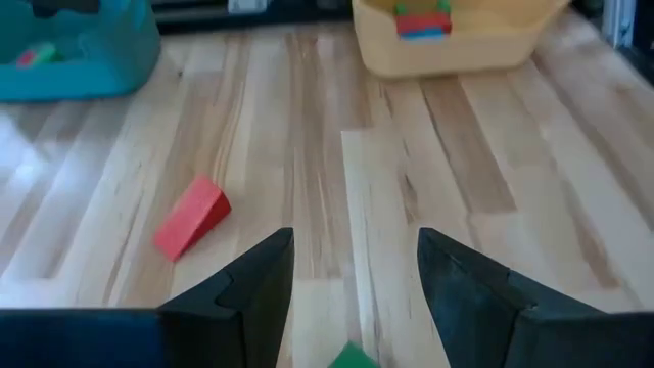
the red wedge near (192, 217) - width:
0.035 m
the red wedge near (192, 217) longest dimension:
0.065 m
